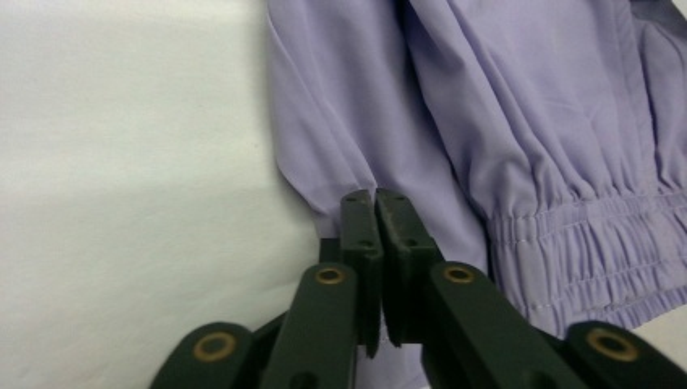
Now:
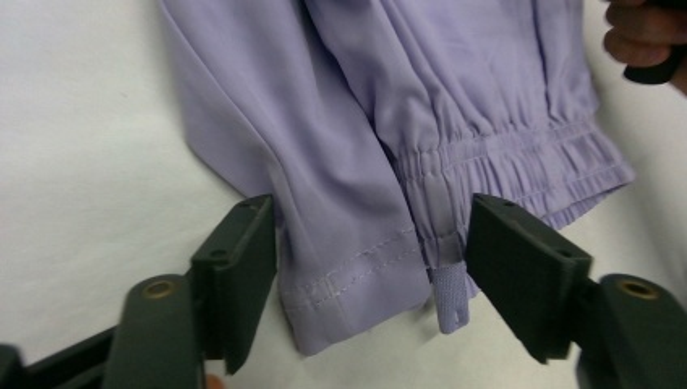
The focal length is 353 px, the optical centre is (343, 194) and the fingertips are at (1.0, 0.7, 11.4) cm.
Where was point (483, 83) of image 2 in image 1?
[585, 143]
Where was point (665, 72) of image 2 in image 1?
out of view
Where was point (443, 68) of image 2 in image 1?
[543, 129]
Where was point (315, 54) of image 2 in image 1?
[411, 110]
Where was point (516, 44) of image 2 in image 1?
[621, 103]
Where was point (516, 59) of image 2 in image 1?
[620, 118]
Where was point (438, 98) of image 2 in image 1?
[539, 165]
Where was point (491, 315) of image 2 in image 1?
out of view
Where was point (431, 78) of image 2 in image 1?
[533, 144]
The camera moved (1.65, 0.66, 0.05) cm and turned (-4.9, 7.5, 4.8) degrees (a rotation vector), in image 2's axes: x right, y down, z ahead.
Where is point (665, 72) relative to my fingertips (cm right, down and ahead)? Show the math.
In image 1: out of view, so can't triangulate
Depth by eye ~ 20.2 cm
Right of the camera ~ 18.6 cm
Down from the camera ~ -7.1 cm
Offset = (right, down, depth) - fingertips = (18.6, -7.1, 20.2) - (1.0, 0.7, 11.4) = (17.6, -7.8, 8.8) cm
Would closing now pinch that exact spot? no
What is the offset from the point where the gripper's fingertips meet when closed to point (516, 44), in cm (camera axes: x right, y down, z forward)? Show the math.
In image 1: (621, 103)
Lens distortion: small
With the camera's turn undone = (621, 103) rotated by (4.9, -7.5, -4.8) degrees = (550, 59)
Parallax in x = 550 - 516 = 34 px
Pixels from centre = 550 - 343 = 207 px
Depth = (focal length * move right - pixels from centre * move ahead) / parallax = (353 * 1.65 - 207 * 0.05) / 34 = (582.45 - 10.35) / 34 = 572.1 / 34 = 16.8 cm
Right of the camera = (x - centre x) * depth / focal length = (516 - 343) * 16.8 / 353 = 8.2 cm
Down from the camera = (y - centre y) * depth / focal length = (44 - 194) * 16.8 / 353 = -7.1 cm
Offset = (right, down, depth) - fingertips = (8.2, -7.1, 16.8) - (1.0, 0.7, 11.4) = (7.2, -7.8, 5.4) cm
Would closing now pinch that exact spot? no
